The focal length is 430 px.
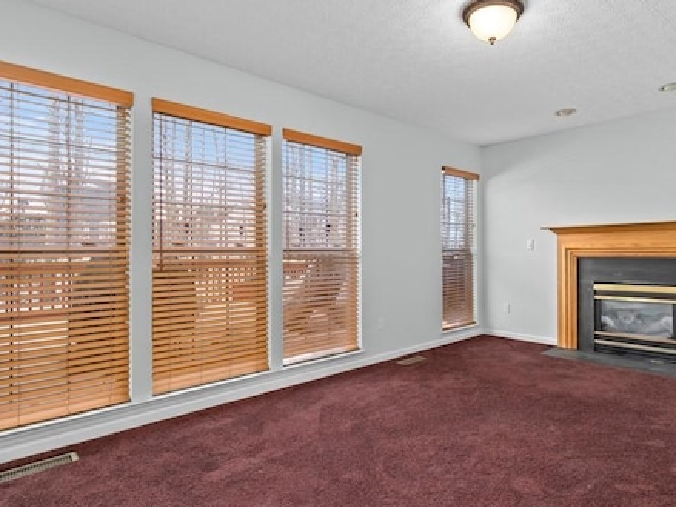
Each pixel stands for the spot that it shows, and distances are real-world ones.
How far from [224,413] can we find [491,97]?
11.3 ft

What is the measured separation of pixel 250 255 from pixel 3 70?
1.79 metres

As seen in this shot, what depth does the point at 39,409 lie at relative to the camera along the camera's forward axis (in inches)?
108

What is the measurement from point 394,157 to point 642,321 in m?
3.10

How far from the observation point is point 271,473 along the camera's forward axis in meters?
2.28

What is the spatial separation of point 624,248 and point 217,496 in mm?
4276

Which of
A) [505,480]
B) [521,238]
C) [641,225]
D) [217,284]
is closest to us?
[505,480]

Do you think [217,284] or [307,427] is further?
[217,284]

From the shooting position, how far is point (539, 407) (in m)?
2.97

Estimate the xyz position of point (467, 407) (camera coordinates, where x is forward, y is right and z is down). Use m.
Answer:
(3.04, 0.95, 1.12)

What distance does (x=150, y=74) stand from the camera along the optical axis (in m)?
3.12

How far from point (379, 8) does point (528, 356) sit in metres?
3.60

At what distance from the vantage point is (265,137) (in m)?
3.67

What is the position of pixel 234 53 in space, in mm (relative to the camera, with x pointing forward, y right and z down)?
(3216, -714, -1429)

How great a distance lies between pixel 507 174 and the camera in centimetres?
533

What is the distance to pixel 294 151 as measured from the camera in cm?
386

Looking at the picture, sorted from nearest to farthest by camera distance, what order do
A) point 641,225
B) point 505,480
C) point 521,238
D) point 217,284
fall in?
point 505,480 → point 217,284 → point 641,225 → point 521,238

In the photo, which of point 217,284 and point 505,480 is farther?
point 217,284

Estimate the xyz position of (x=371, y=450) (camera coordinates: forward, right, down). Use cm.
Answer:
(247, 21, 113)

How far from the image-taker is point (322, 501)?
1990mm

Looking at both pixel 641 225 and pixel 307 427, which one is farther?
pixel 641 225

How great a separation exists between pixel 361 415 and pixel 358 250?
1685 mm

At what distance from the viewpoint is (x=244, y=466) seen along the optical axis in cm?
239
